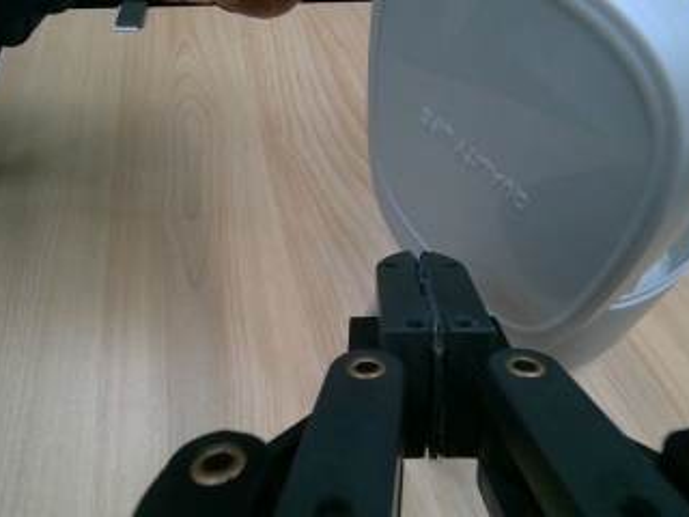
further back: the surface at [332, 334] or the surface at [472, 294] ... surface at [332, 334]
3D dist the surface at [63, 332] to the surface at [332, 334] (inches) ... 4.9
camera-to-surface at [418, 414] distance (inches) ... 3.2
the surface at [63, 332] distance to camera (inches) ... 8.9
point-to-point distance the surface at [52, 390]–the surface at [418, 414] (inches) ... 7.5
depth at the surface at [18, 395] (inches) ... 8.1
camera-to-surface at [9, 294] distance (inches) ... 9.4
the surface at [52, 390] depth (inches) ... 8.2
